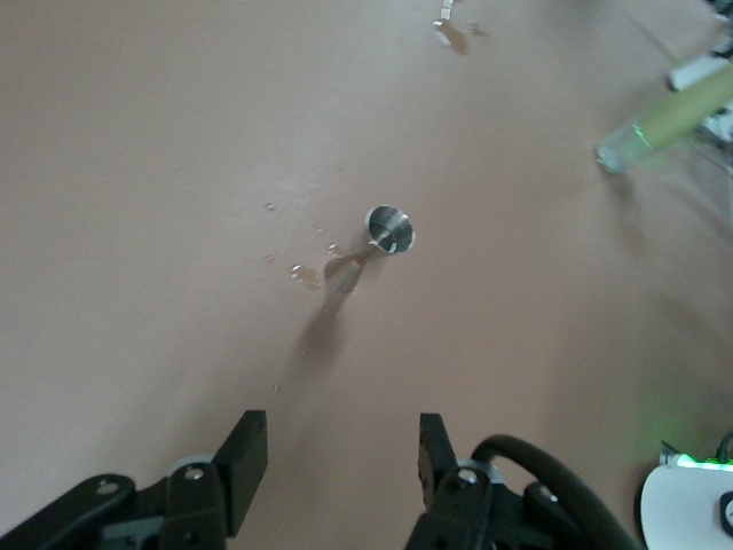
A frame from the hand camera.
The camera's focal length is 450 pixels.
Could you work out the distance between pixel 304,232 and the tall yellow-green bottle at 669,115? Answer: about 25.5 inches
Could you work out the distance between the small metal cup at 389,227 and pixel 700,258? Answer: about 31.1 inches
From where the camera is, is the tall yellow-green bottle at 669,115 the more distant one compared to the small metal cup at 389,227? Answer: yes
What's the range from the camera to pixel 304,232? Answer: about 19.3 inches
Who's farther from the camera here, pixel 651,188 or pixel 290,525? Answer: pixel 651,188
